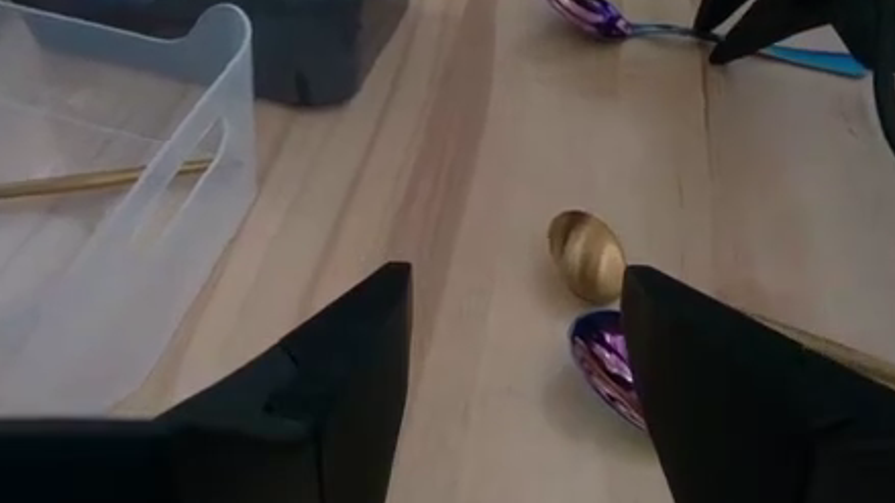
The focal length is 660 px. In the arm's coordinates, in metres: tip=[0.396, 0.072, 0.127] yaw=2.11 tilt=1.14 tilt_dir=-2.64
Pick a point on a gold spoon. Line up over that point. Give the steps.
Gold spoon: at (584, 243)
Going straight down, the gripper lands: below the image
Gap right in the image ≈ 0.042 m
Gap up in the image ≈ 0.105 m
Image right, in the arm's axes = (cos(yaw), sin(yaw)) = (cos(2.11), sin(2.11)) = (-0.513, 0.858)
Image up, in the arm's axes = (-sin(yaw), cos(yaw)) = (-0.858, -0.513)
Move = gap right × image right + gap up × image up = 0.042 × (-0.513, 0.858) + 0.105 × (-0.858, -0.513) = (-0.112, -0.018) m
New position = tip + move = (0.396, 0.072) + (-0.112, -0.018) = (0.284, 0.054) m
Distance to move = √((-0.112)² + (-0.018)²) = 0.113 m
Lined up to begin with (within 0.02 m)? 0.113 ≥ 0.02, so no
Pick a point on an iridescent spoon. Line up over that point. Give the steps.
Iridescent spoon: at (590, 11)
Going straight down, the gripper lands: below the image
Gap right in the image ≈ 0.064 m
Gap up in the image ≈ 0.269 m
Image right, in the arm's axes = (cos(yaw), sin(yaw)) = (cos(2.11), sin(2.11)) = (-0.513, 0.858)
Image up, in the arm's axes = (-sin(yaw), cos(yaw)) = (-0.858, -0.513)
Move = gap right × image right + gap up × image up = 0.064 × (-0.513, 0.858) + 0.269 × (-0.858, -0.513) = (-0.264, -0.083) m
New position = tip + move = (0.396, 0.072) + (-0.264, -0.083) = (0.132, -0.011) m
Distance to move = √((-0.264)² + (-0.083)²) = 0.277 m
Lined up to begin with (within 0.02 m)? 0.277 ≥ 0.02, so no
